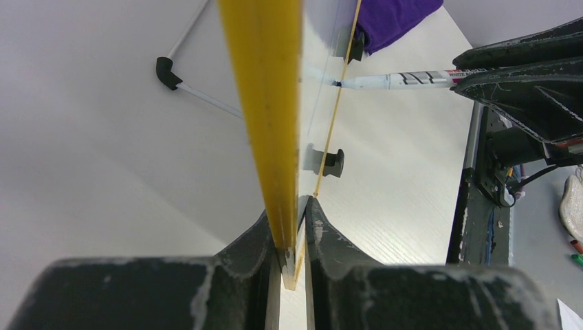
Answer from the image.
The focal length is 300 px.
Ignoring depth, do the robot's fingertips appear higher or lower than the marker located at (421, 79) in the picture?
lower

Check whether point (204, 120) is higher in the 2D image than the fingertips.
yes

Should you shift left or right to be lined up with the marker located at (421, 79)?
right

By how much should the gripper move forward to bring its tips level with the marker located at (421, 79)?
~0.064 metres

